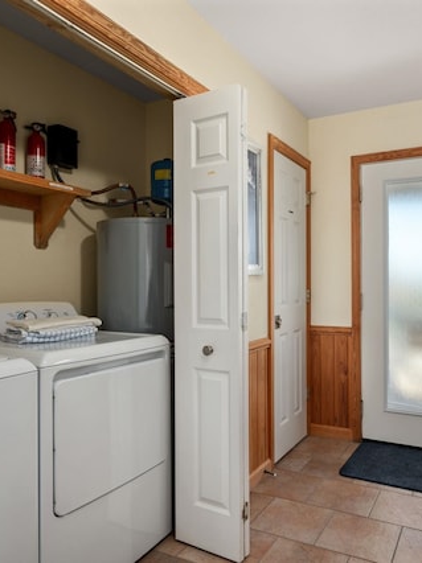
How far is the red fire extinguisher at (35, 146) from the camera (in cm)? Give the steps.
Opposite edges: (35, 122), (35, 176)
True span ≈ 27.0 cm
Span in the image = 176 − 122 = 54 px
Focal length ≈ 460 px
Depth = focal length × true span ÷ span in the image = 460 × 27.0 ÷ 54 = 230.0 cm
